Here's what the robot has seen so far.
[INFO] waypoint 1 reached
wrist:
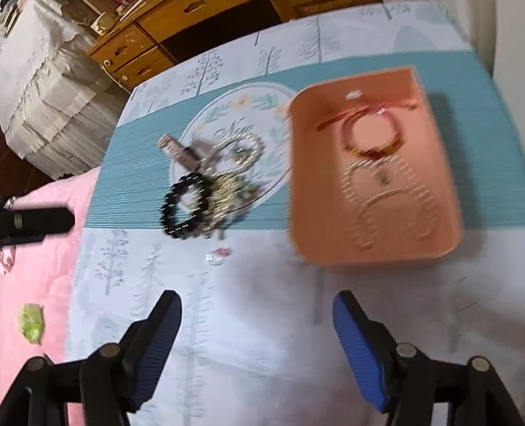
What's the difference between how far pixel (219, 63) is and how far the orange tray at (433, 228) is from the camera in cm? 23.5 cm.
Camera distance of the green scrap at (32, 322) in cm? 66.1 cm.
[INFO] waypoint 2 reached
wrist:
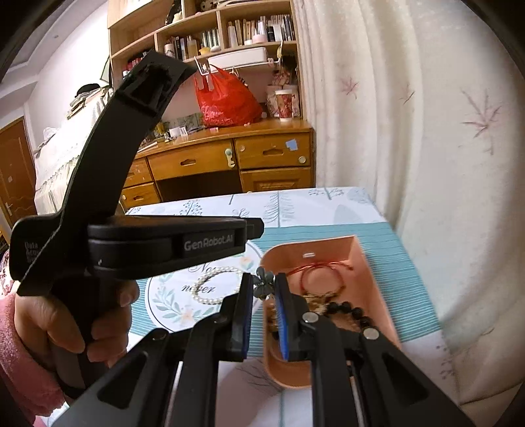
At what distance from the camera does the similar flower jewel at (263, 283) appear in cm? 13.6 cm.
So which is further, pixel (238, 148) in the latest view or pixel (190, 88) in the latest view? Pixel (190, 88) in the latest view.
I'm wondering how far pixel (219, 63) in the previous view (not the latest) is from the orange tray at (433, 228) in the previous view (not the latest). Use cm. 42.3 cm.
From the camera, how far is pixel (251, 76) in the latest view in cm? 101.8 cm.
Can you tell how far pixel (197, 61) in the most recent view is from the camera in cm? 77.8 cm.
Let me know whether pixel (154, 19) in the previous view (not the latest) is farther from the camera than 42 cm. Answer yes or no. Yes.
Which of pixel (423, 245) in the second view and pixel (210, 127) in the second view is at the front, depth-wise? Pixel (423, 245) in the second view.
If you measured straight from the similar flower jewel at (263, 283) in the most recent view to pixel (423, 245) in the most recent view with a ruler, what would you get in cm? 25.0 cm.
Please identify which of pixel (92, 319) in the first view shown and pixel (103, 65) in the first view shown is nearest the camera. Pixel (92, 319) in the first view shown.
